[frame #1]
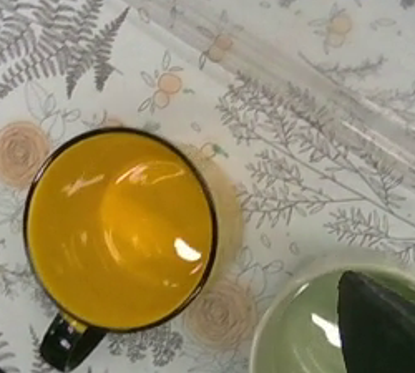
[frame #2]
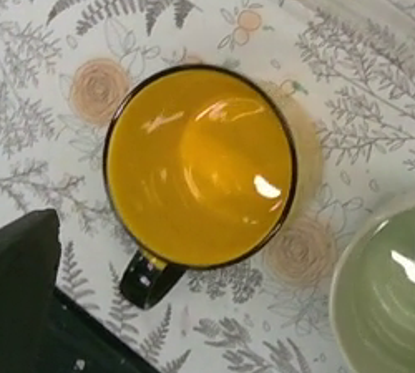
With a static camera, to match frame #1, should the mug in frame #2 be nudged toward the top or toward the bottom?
toward the bottom
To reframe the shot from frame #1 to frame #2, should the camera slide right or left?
left
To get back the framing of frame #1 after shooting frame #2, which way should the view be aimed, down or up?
up
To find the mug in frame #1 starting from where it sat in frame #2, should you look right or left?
left
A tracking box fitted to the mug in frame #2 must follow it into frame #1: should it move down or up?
down
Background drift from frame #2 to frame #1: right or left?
left
